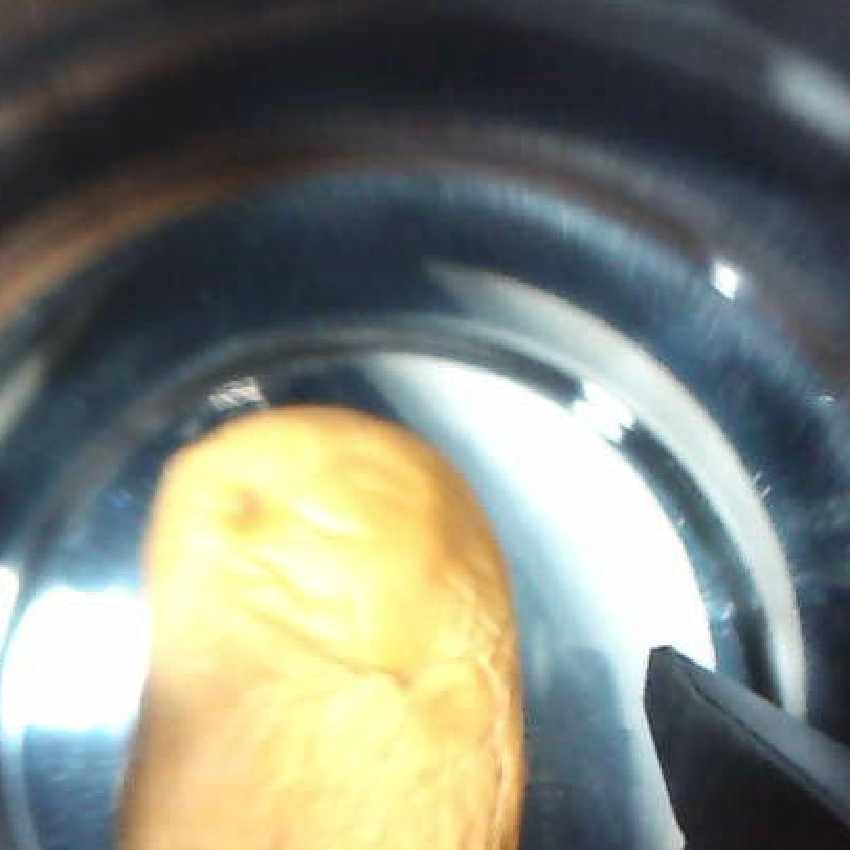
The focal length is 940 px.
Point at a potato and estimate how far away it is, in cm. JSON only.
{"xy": [327, 706], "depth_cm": 10.1}
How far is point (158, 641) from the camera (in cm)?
10.8
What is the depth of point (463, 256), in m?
0.15
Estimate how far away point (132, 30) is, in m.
0.12
